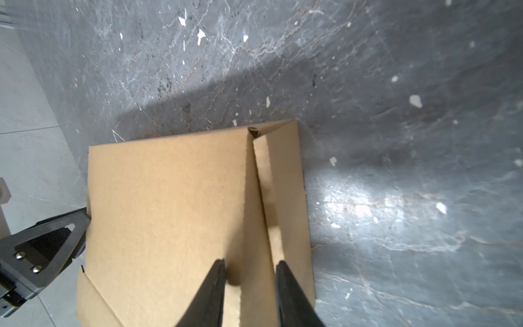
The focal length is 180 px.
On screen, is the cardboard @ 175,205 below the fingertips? no
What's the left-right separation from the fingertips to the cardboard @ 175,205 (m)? left: 0.054
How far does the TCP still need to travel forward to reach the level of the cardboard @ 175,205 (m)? 0.039
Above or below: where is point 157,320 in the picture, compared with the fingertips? below
